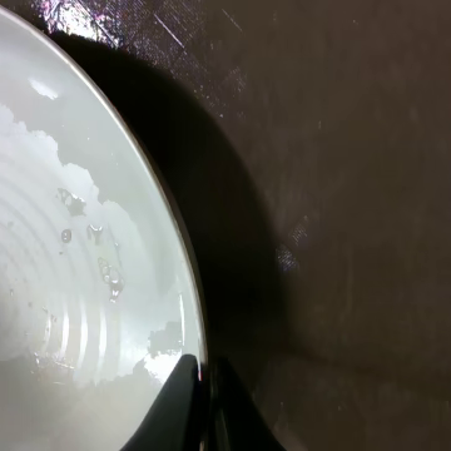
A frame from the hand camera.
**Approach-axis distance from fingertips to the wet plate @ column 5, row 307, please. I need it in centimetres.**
4

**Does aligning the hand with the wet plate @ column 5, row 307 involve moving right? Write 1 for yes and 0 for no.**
0

